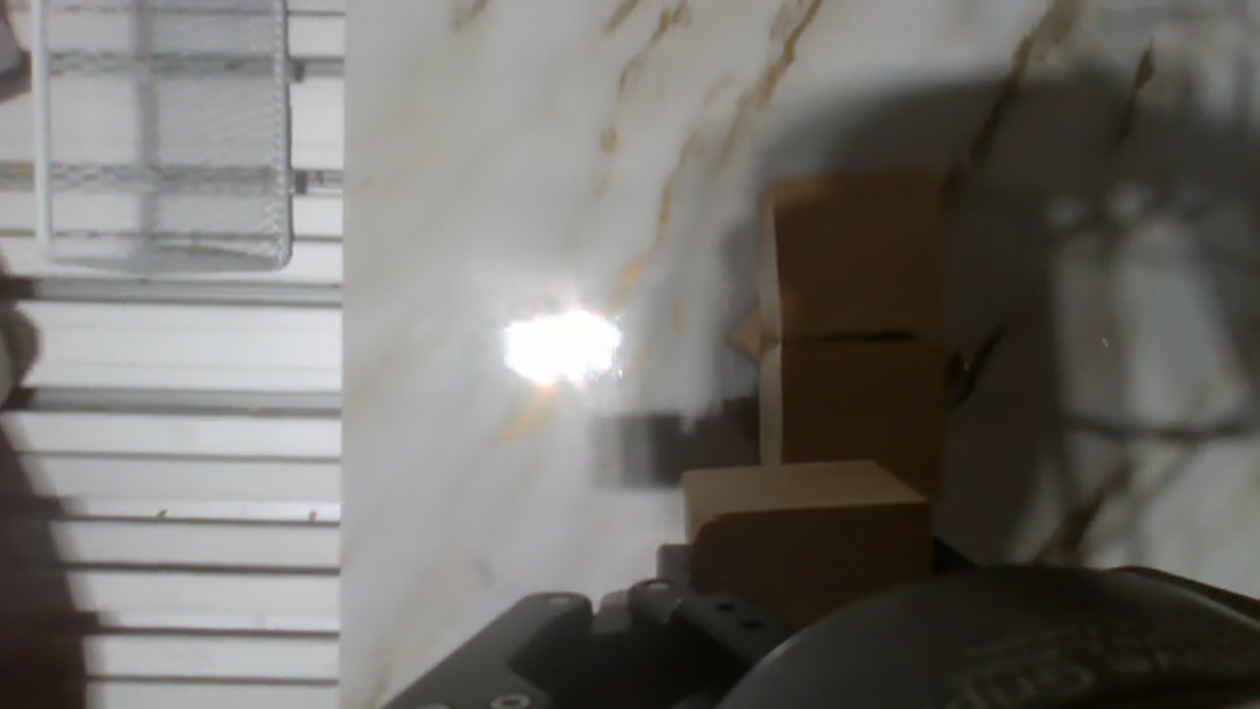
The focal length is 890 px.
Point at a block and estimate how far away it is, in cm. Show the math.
Pixel: (851, 278)
Edge pixels: (844, 173), (854, 333)
Apparent size = √((854 − 844)² + (333 − 173)²) = 160 px
Real size ≈ 4.8 cm
Distance = focal length × real size ÷ apparent size = 890 × 4.8 ÷ 160 = 26.7 cm
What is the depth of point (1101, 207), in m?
0.368
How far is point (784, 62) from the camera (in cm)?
36.5
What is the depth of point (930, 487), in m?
0.277
